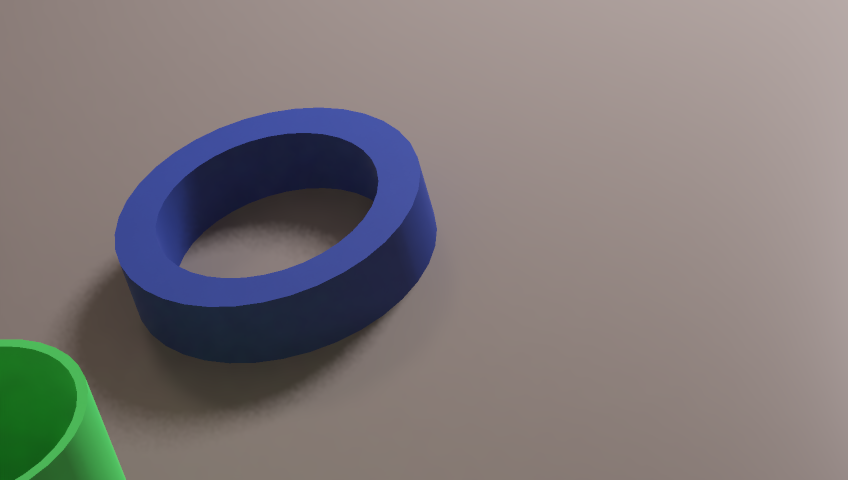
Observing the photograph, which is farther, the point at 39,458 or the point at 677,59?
the point at 677,59

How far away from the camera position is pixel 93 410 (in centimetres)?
81.0

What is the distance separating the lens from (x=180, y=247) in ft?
3.343

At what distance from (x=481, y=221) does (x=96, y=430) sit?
0.224 metres

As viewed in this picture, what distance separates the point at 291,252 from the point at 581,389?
135mm

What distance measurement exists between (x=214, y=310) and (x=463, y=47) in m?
0.174

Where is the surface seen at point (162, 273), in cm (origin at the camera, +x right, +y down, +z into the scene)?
(-8.5, 1.1, 97.6)

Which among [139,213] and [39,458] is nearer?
[39,458]

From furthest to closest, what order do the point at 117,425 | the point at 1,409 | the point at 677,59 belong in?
the point at 677,59
the point at 117,425
the point at 1,409

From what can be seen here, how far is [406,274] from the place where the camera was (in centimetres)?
97.4

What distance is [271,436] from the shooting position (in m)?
0.937

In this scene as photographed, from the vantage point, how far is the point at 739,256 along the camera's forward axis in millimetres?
952

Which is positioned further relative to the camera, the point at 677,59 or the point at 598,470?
the point at 677,59

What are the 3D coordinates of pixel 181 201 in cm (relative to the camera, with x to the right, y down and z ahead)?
(-8.2, -1.3, 101.7)

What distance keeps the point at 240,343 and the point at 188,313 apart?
0.063 ft

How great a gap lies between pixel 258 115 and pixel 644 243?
0.150 meters

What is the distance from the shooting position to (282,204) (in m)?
1.032

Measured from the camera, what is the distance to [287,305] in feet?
3.127

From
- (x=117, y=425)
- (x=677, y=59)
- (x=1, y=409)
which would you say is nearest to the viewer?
(x=1, y=409)

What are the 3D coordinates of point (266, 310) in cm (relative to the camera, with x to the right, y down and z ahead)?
(-5.0, 2.2, 95.3)

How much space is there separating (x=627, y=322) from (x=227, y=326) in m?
0.128

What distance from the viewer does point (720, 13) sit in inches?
41.73

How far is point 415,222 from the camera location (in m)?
0.975
